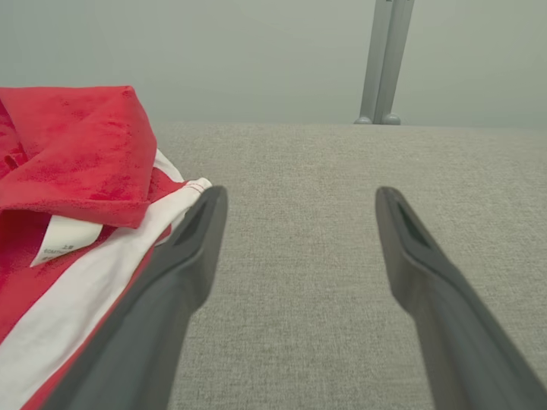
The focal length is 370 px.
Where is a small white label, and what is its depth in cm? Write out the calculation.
Location: (71, 234)
Endpoints: (54, 215), (69, 252)
Span in the image = √((69 − 54)² + (252 − 215)²) = 40 px
True span ≈ 2.2 cm
Distance from the camera = focal length × true span / span in the image = 370 × 2.2 / 40 = 20.4 cm
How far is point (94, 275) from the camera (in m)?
0.207
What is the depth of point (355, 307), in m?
0.222
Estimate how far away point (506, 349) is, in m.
0.060
